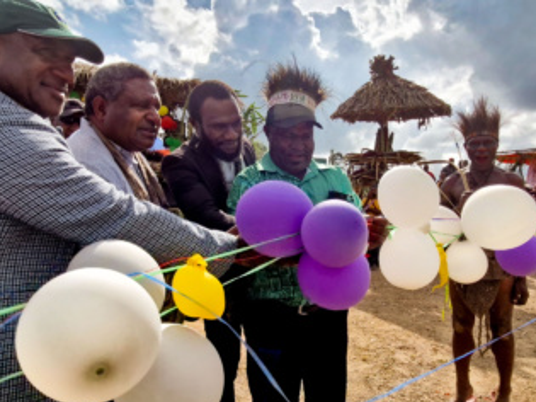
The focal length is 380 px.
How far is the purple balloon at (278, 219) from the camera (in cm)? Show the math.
Opposite edges: (236, 207), (312, 206)
Actual size ≈ 28.7 cm
Apparent size = √((312 − 236)² + (207 − 206)²) = 76 px
Distance = focal length × actual size ÷ apparent size = 380 × 28.7 ÷ 76 = 143.5 cm
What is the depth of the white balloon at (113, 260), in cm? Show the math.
Opposite edges: (71, 258), (165, 298)
Actual size ≈ 27.2 cm
Apparent size = √((165 − 71)² + (298 − 258)²) = 102 px
Distance = focal length × actual size ÷ apparent size = 380 × 27.2 ÷ 102 = 101.3 cm
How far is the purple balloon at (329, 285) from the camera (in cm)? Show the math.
Opposite edges: (297, 278), (370, 278)
Actual size ≈ 29.0 cm
Apparent size = 370 − 297 = 73 px
Distance = focal length × actual size ÷ apparent size = 380 × 29.0 ÷ 73 = 151.0 cm
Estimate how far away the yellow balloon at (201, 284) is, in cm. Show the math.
Opposite edges: (197, 254), (198, 318)
Actual size ≈ 18.6 cm
Apparent size = √((198 − 197)² + (318 − 254)²) = 64 px
Distance = focal length × actual size ÷ apparent size = 380 × 18.6 ÷ 64 = 110.4 cm
